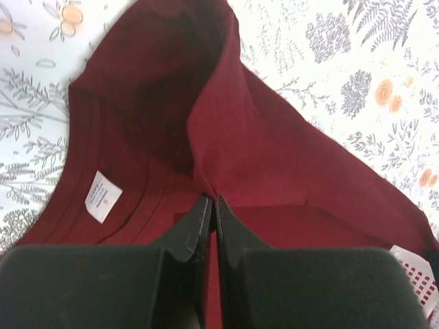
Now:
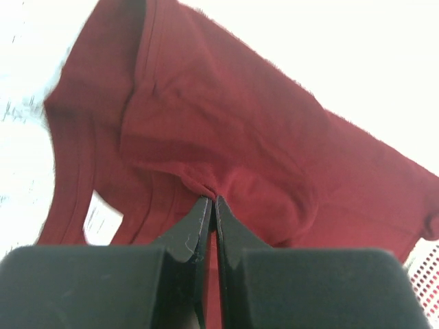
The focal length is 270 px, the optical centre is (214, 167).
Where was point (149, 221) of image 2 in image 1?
[142, 206]
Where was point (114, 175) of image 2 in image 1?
[116, 158]
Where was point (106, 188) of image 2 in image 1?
[109, 169]
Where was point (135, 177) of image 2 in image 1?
[134, 163]
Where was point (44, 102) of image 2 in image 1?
[67, 89]
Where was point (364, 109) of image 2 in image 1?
[330, 125]
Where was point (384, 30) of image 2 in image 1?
[343, 62]
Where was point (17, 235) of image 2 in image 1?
[25, 205]
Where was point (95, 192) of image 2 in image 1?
[98, 172]
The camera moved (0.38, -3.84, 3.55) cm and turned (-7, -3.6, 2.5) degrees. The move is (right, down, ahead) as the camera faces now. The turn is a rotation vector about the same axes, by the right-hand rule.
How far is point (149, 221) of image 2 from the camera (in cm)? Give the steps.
Match in image 1: (142, 206)
Lens distortion: small
With the camera's turn undone = (142, 206) rotated by (7, 3.6, -2.5) degrees = (162, 175)
Disparity in y = 175 - 221 = -46 px
Pixels from centre = 175 - 167 = 8 px
Depth = (focal length × move down - pixels from centre × move ahead) / disparity = (270 × (-3.84) - 8 × 3.55) / (-46) = (-1036.8 - 28.4) / (-46) = -1065.2 / (-46) = 23.2 cm
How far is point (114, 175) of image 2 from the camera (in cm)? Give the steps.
Match in image 1: (116, 158)
Lens distortion: small
With the camera's turn undone = (116, 158) rotated by (7, 3.6, -2.5) degrees = (133, 129)
Disparity in y = 129 - 175 = -46 px
Pixels from centre = 129 - 167 = -38 px
Depth = (focal length × move down - pixels from centre × move ahead) / disparity = (270 × (-3.84) - (-38) × 3.55) / (-46) = (-1036.8 - (-134.9)) / (-46) = -901.9 / (-46) = 19.6 cm
